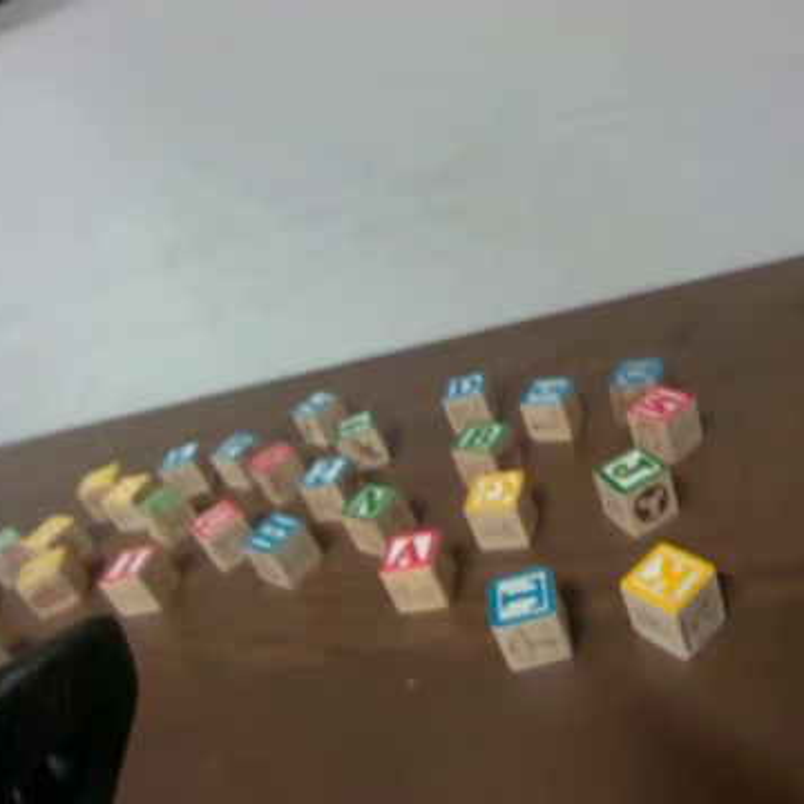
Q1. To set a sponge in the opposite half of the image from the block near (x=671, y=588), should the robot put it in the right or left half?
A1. Left

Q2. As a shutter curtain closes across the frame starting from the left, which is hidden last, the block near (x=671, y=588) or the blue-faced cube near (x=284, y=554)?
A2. The block

